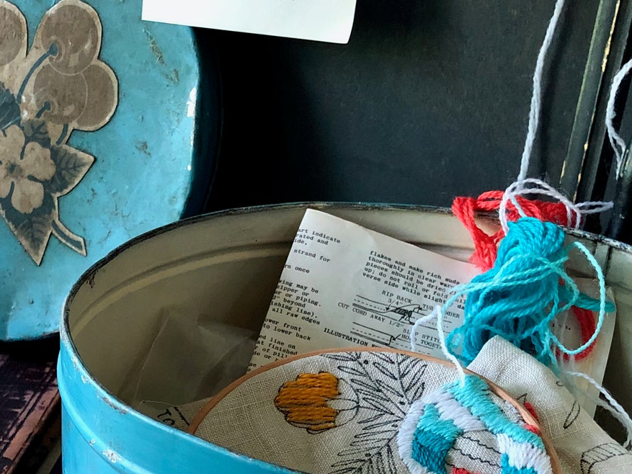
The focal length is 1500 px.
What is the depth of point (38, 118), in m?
0.856
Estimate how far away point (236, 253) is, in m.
0.764
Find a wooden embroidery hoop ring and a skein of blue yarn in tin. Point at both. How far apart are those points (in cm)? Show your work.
Wooden embroidery hoop ring: pixel (401, 353), depth: about 68.3 cm
Skein of blue yarn in tin: pixel (526, 293), depth: about 70.2 cm
Difference across the image: about 6.8 cm
Depth difference = 70.2 - 68.3 = 1.9 cm
Total distance = sqrt(difference across the image^2 + depth difference^2) = sqrt(6.8^2 + 1.9^2) = 7.1 cm
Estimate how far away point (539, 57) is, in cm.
76.9
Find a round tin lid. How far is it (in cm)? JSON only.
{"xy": [8, 105], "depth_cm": 86.2}
